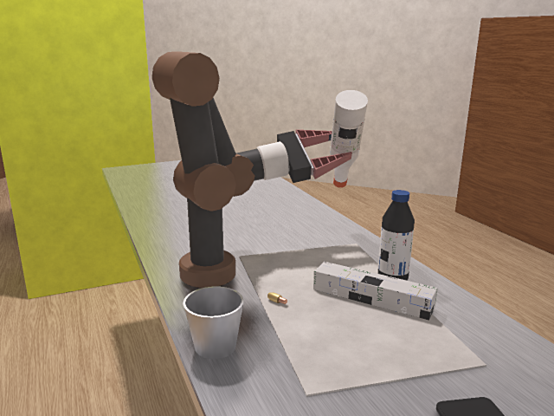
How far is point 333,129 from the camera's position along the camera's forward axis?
997 millimetres

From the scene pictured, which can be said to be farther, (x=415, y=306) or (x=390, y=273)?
(x=390, y=273)

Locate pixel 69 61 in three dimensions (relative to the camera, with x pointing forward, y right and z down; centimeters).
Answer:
(183.4, -78.4, -55.5)

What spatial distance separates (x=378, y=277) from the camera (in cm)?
85.6

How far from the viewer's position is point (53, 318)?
1.91m

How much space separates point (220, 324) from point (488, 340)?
402mm

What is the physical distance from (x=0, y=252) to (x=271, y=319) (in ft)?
7.23

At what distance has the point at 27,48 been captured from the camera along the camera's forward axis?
1.76 metres

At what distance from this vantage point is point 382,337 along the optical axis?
0.76 m

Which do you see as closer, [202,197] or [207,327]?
[207,327]

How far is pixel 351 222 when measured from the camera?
1.21 m

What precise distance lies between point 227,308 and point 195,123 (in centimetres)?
30.1

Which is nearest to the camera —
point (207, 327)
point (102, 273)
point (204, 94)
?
point (207, 327)

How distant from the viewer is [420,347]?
2.411 ft

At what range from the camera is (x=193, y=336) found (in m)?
0.70

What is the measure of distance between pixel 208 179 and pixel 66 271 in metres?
1.51

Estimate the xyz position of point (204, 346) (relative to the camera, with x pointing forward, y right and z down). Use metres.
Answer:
(0.691, -0.101, 0.193)
